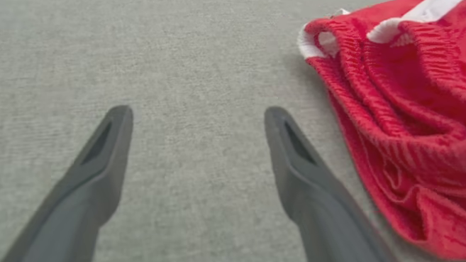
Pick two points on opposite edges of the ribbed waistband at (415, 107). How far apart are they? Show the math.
Actual size ≈ 5.2 cm
Edges: (369, 141), (461, 74)
Size in the image = √((461 - 369)² + (141 - 74)²) = 114 px
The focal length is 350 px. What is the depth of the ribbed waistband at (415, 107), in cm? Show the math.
Distance from the camera = focal length × actual size / size in the image = 350 × 5.2 / 114 = 16.0 cm
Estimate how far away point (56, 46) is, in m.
0.197
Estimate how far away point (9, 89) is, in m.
0.167
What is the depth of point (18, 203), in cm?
12.6
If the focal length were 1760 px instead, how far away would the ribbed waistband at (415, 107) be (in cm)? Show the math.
Distance from the camera = focal length × actual size / size in the image = 1760 × 5.2 / 114 = 80.3 cm
